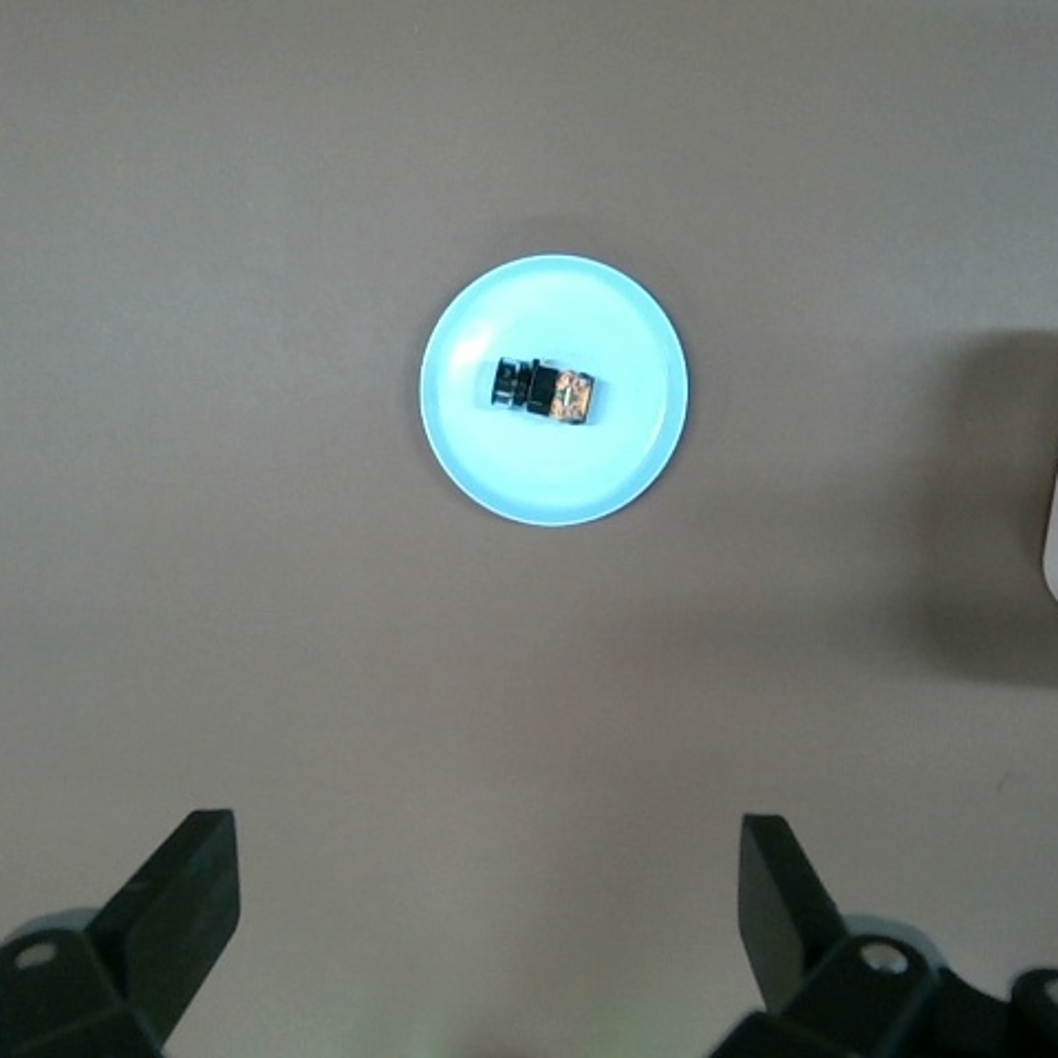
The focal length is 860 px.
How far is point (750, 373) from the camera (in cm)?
60.5
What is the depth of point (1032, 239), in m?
0.59
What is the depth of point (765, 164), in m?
0.58
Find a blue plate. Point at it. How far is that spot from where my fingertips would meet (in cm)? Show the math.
Where the fingertips would meet: pixel (489, 861), depth ~ 16.4 cm
Blue plate: pixel (576, 314), depth ~ 59.4 cm
Forward = object depth - fingertip depth = 59.4 - 16.4 = 43.0 cm
Right of the fingertips ~ 3.4 cm
Down from the fingertips ~ -21.8 cm
Straight-line distance = sqrt(forward**2 + right**2 + down**2) = sqrt(43.0**2 + 3.4**2 + (-21.8)**2) = 48.3 cm
